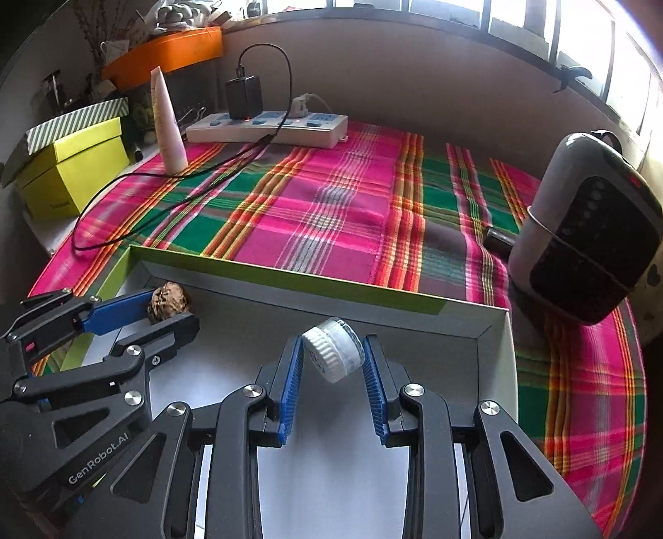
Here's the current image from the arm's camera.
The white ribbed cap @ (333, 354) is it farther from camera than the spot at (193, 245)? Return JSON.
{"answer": false}

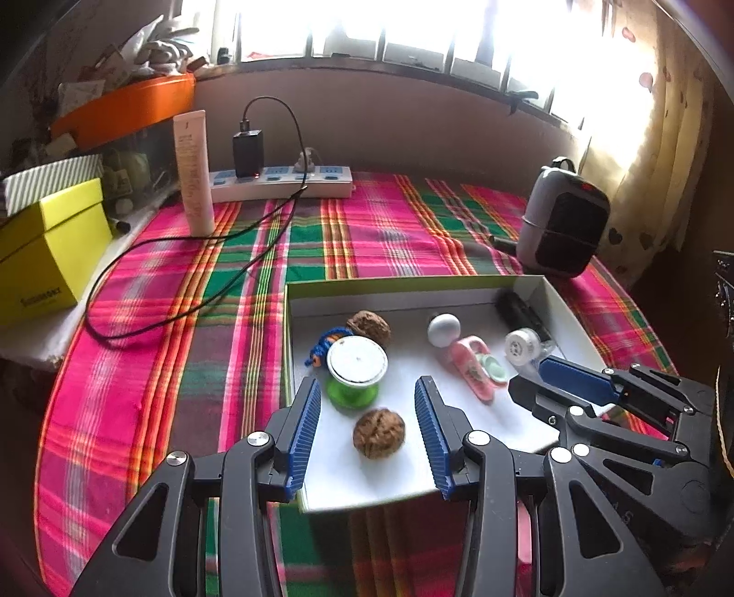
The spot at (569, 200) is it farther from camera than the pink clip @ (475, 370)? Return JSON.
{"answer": true}

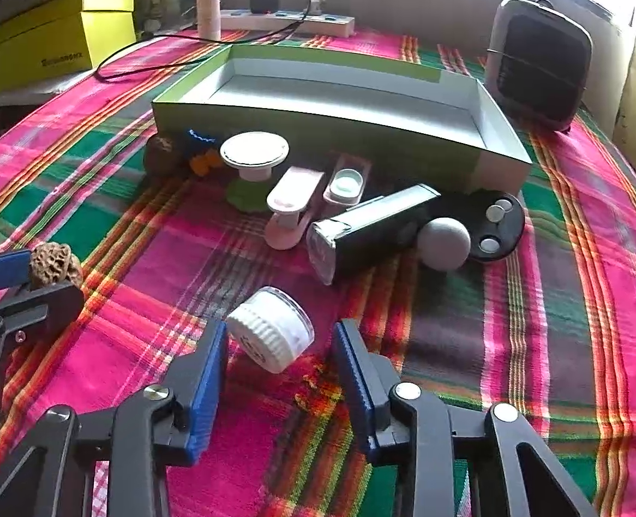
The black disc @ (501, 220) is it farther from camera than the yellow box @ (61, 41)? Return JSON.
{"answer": false}

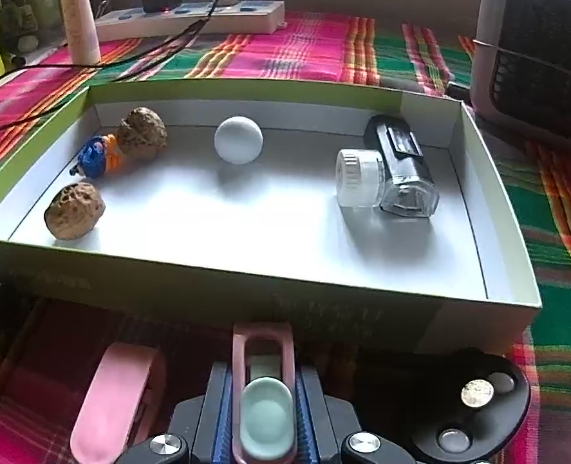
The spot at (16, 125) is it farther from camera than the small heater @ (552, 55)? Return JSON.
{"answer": true}

